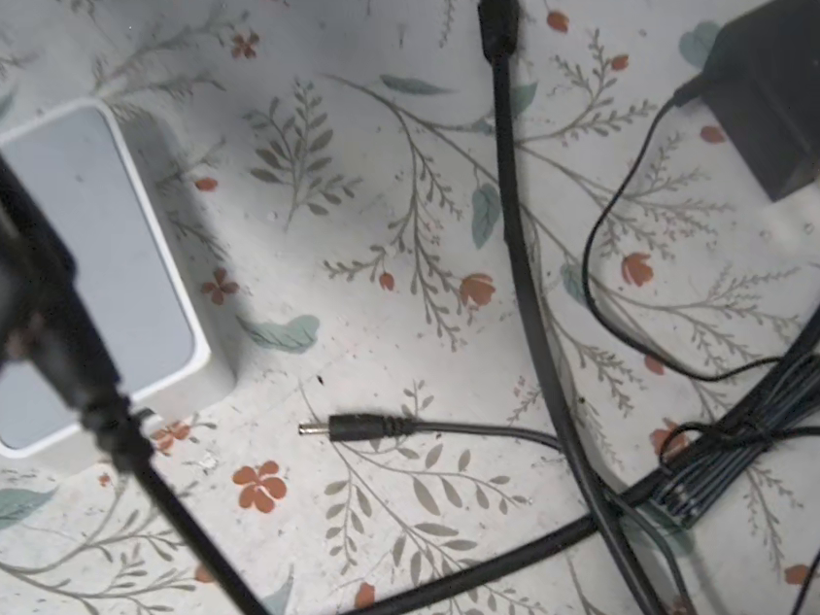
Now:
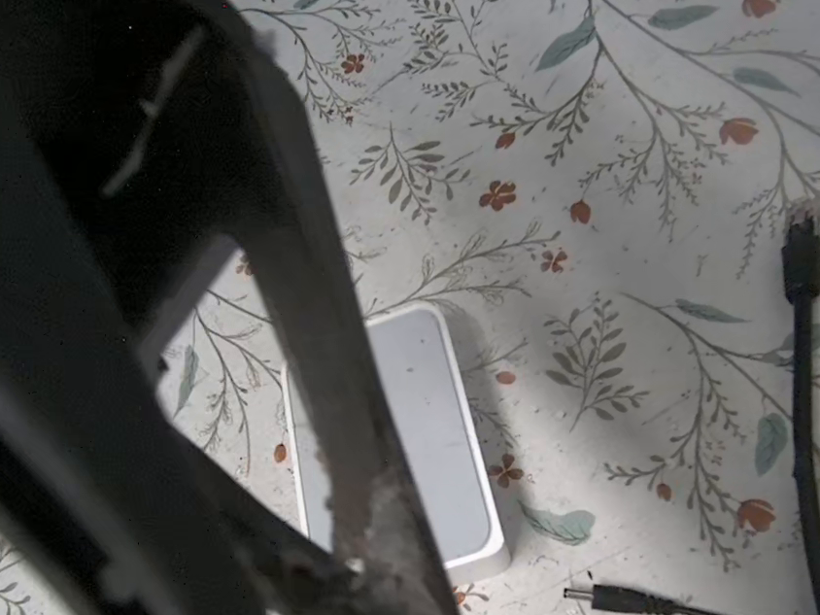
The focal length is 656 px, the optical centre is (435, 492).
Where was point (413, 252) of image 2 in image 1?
[78, 50]
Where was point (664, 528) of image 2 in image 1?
[389, 318]
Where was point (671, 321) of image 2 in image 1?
[377, 99]
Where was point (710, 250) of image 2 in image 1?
[410, 17]
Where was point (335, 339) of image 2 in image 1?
moved
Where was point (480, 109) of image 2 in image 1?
out of view
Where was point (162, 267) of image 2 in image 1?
moved
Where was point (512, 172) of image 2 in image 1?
out of view
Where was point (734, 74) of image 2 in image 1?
out of view
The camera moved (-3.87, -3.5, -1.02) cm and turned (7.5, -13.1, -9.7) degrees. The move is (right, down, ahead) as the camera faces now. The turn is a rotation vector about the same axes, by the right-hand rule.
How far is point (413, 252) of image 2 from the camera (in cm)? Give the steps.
In image 1: (78, 50)
Lens distortion: small, but non-square pixels can throw off triangulation
Depth by eye ≈ 30.0 cm
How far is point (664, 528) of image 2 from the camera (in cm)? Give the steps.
In image 1: (389, 318)
Lens distortion: small, but non-square pixels can throw off triangulation
Depth by eye ≈ 23.1 cm
